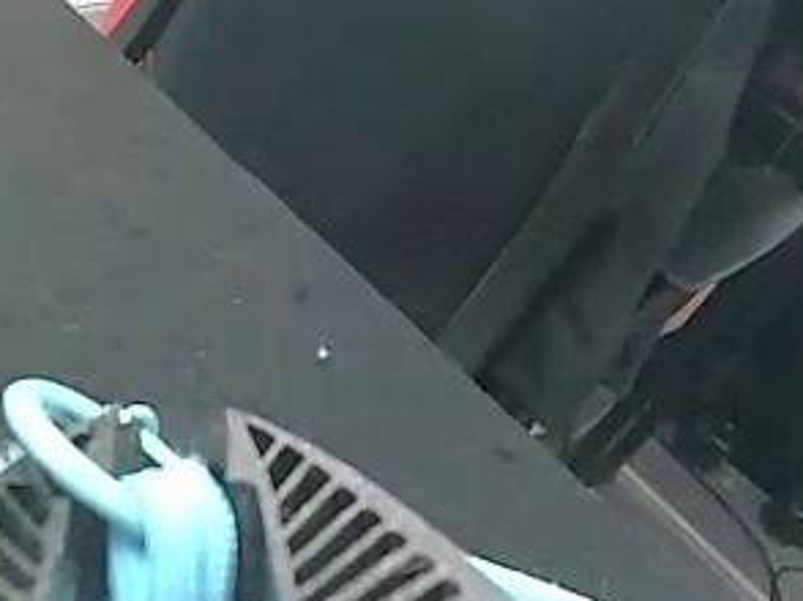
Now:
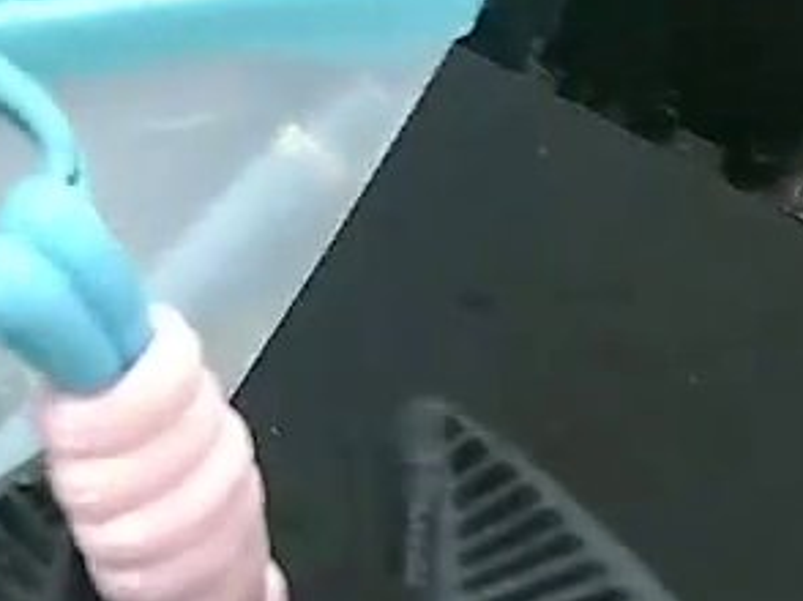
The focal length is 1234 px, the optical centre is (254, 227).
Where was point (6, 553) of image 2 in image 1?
on the gripper
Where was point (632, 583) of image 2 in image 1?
on the gripper
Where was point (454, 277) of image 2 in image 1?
out of view
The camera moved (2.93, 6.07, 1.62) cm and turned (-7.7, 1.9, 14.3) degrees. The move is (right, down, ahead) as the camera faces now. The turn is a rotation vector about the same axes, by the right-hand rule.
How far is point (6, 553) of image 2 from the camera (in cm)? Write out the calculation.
Same point in image 1: it moves with the camera, so can't triangulate
Depth by eye ≈ 10.1 cm
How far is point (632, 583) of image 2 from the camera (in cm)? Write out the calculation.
Same point in image 1: it moves with the camera, so can't triangulate
Depth by eye ≈ 10.0 cm
